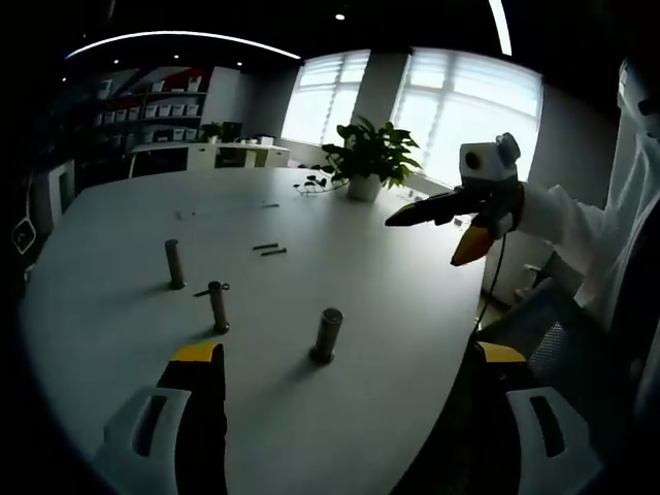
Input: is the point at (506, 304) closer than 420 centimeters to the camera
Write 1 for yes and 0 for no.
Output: 1
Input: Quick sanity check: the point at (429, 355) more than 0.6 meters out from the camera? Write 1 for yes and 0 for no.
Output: 0
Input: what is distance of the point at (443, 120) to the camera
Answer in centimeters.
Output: 201.3 centimeters
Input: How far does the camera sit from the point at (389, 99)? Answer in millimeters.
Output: 2296 millimeters
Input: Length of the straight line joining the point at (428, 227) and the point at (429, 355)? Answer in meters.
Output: 0.665 meters
